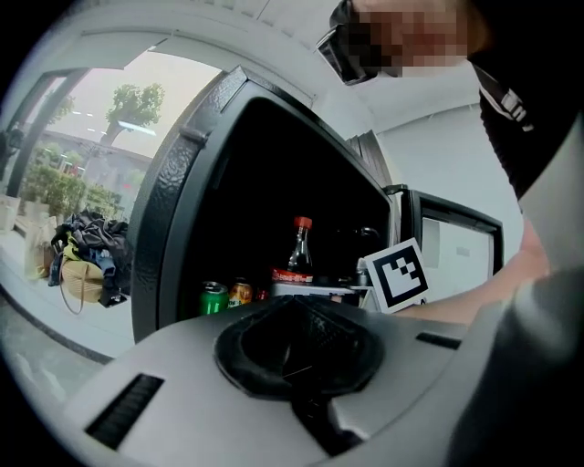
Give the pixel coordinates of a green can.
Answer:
(213,298)

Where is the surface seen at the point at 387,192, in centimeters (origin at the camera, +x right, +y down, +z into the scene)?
(20.1, -7.9, 25.3)

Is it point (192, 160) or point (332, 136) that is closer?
point (192, 160)

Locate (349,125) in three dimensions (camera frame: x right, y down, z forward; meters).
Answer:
(0.609, -1.116, 1.193)

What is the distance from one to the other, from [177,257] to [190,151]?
0.249 ft

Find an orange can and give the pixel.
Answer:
(240, 293)

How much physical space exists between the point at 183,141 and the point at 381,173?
0.841 m

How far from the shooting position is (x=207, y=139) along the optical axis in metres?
0.084

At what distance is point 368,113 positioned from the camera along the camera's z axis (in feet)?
4.569

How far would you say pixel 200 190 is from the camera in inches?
3.32

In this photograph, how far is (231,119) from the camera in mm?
92

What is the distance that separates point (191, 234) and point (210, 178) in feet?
0.141

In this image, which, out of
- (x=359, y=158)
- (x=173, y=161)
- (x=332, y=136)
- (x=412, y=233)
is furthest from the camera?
(x=412, y=233)

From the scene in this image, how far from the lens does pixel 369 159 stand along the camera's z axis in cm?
73.9

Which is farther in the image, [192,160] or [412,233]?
[412,233]

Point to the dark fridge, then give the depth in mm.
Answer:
(172,220), 75 mm

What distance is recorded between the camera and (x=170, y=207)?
0.243ft

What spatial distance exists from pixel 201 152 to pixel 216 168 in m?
0.017

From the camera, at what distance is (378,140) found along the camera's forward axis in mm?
738

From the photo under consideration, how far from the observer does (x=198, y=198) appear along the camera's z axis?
0.084m
